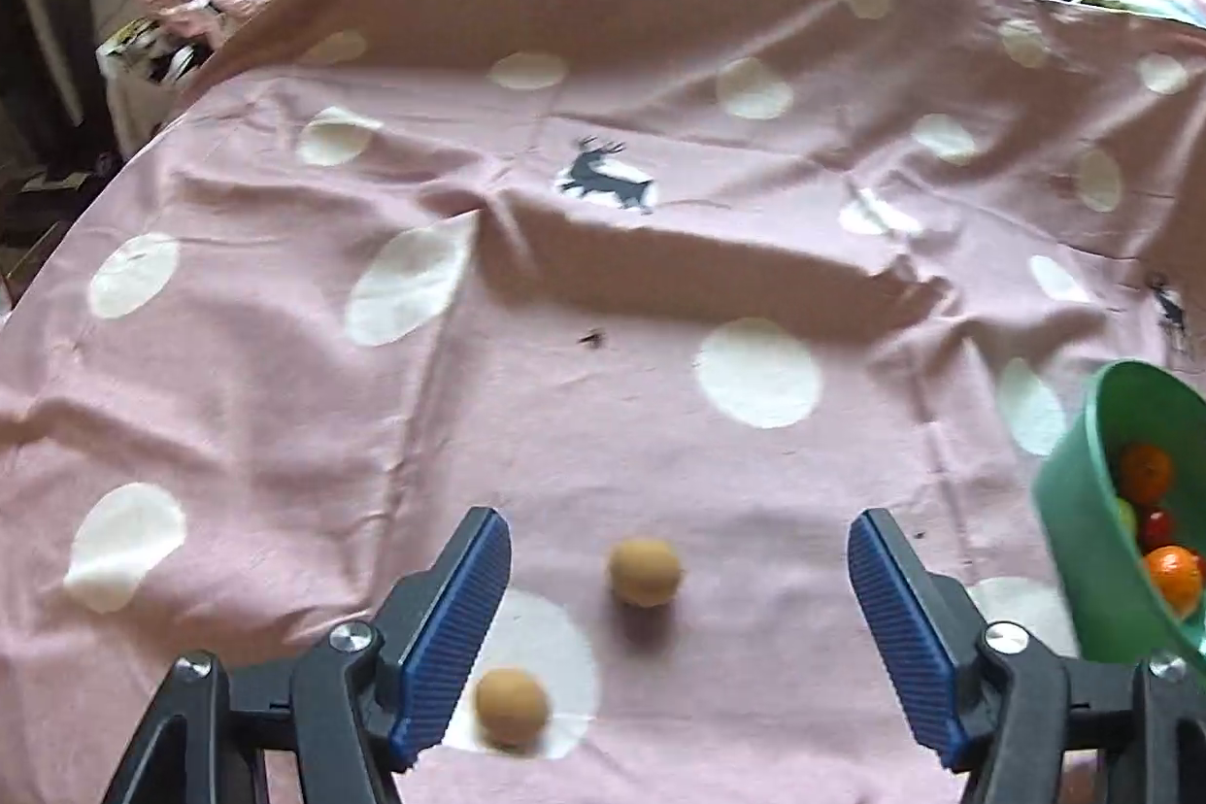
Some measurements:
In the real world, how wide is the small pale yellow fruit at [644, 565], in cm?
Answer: 2.7 cm.
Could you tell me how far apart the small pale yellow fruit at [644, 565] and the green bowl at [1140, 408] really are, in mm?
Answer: 306 mm.
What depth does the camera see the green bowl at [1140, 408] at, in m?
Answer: 0.286 m.
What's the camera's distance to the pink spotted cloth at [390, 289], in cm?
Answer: 25.9 cm.
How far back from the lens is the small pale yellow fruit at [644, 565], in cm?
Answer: 20.3 cm.
